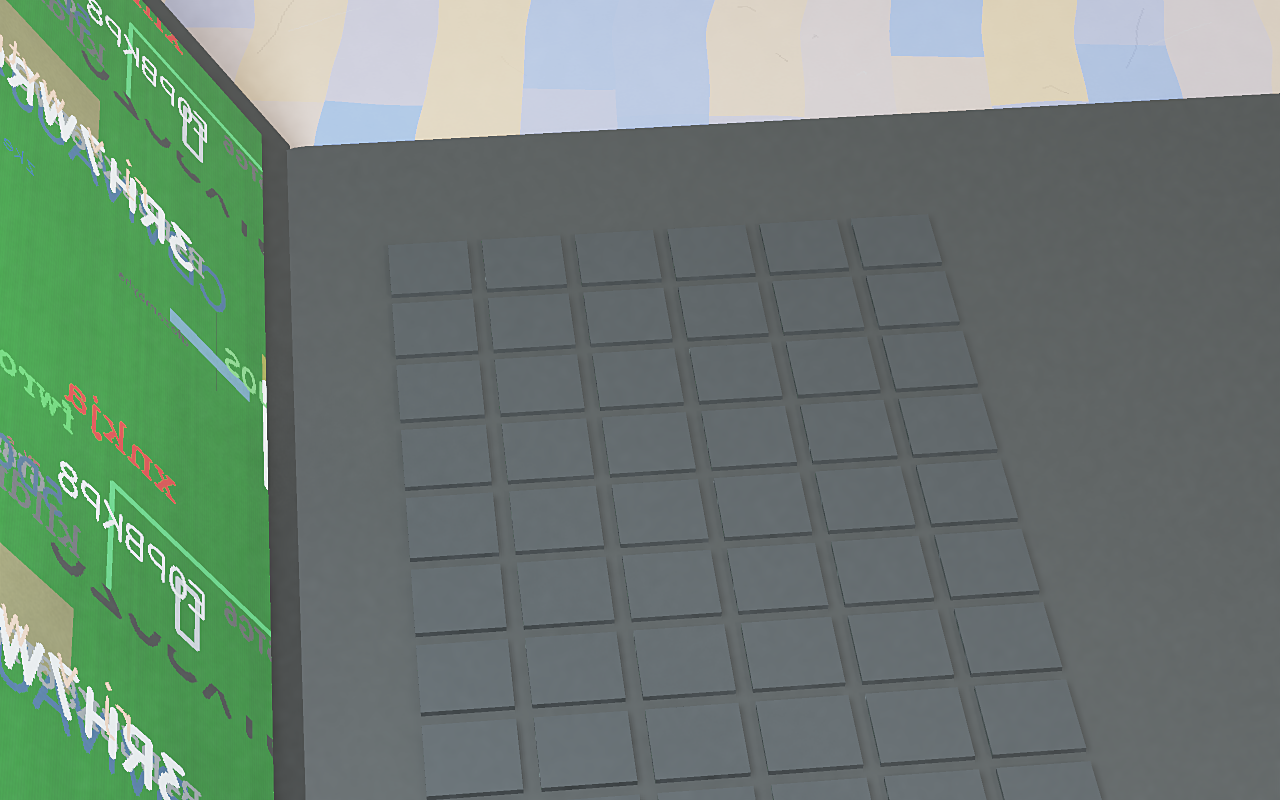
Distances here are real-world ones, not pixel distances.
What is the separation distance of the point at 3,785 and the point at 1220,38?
38.0cm

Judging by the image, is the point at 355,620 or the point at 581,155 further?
the point at 581,155

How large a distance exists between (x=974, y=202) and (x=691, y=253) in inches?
2.45

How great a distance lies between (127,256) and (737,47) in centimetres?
19.7

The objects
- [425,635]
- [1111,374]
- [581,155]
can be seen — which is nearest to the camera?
[425,635]

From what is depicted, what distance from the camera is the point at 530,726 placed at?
19.89 inches

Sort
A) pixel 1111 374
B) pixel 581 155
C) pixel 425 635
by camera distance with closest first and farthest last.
pixel 425 635, pixel 1111 374, pixel 581 155

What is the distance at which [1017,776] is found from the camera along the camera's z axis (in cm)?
49.6

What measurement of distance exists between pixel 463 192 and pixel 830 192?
76 mm

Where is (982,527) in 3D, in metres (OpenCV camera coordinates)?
(0.063, 0.023, 0.544)

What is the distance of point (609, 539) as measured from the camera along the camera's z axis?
1.772 ft

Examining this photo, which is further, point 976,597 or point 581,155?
point 581,155

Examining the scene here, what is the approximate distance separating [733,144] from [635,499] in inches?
4.51

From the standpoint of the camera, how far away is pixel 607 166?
2.056 ft

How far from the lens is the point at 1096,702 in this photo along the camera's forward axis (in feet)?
1.675

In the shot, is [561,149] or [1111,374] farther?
[561,149]

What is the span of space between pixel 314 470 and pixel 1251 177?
21.1 centimetres

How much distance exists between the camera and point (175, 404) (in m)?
0.519

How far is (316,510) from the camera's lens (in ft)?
1.789

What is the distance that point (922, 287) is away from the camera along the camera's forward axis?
595 mm

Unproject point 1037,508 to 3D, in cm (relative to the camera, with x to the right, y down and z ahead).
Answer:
(7.3, 2.0, 54.8)

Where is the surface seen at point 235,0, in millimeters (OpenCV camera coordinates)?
(-94, -93, 695)

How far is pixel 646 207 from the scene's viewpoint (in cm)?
61.6
